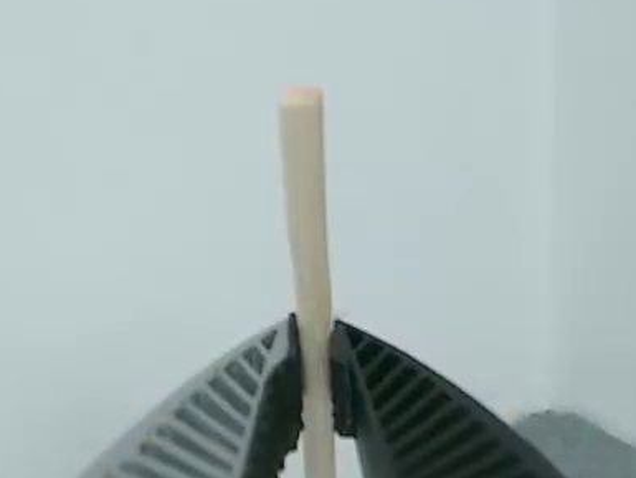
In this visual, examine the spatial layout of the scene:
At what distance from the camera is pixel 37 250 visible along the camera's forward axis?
1.304 feet

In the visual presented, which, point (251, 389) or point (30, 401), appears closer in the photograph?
point (251, 389)

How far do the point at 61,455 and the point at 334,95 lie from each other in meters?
0.28

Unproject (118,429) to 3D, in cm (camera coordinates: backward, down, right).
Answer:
(-45.2, 11.2, -11.7)

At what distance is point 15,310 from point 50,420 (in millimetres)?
69

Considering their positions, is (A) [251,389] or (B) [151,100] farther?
(B) [151,100]

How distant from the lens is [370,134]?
20.91 inches

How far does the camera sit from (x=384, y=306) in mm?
579

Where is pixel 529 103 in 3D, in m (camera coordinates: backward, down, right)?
(-0.643, -0.119, 0.186)

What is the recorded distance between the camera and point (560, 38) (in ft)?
2.10

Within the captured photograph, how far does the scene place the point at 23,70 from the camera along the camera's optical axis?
373 millimetres

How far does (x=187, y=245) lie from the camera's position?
0.46 metres

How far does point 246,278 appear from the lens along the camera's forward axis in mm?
488

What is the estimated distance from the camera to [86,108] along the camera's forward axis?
0.40 m

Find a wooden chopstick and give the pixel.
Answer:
[303, 199]

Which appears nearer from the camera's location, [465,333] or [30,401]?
[30,401]

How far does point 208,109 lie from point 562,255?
1.321 feet

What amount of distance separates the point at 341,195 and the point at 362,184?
2.2cm
